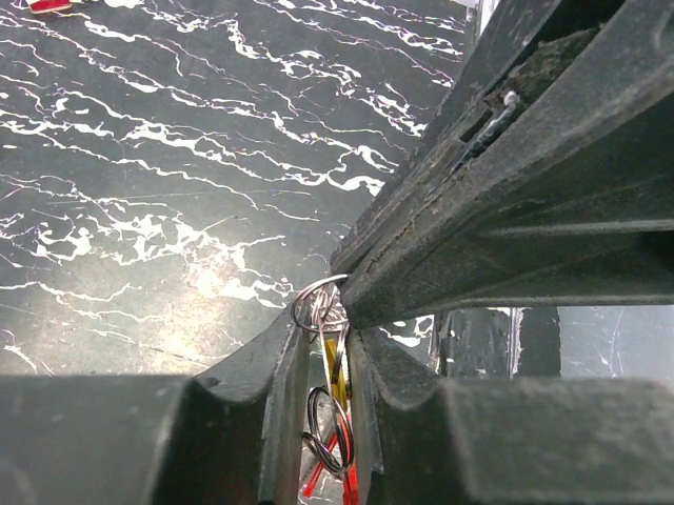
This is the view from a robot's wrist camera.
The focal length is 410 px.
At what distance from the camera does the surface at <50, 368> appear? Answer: The image puts the surface at <50, 368> at a depth of 299 mm.
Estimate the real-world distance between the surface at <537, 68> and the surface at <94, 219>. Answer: Taking depth into account, the surface at <537, 68> and the surface at <94, 219> are 365 mm apart.
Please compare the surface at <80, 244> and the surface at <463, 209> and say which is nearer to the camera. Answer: Comparing how far the surface at <80, 244> and the surface at <463, 209> are from the camera, the nearer is the surface at <463, 209>.
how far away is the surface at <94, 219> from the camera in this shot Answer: The surface at <94, 219> sits 352 mm from the camera.
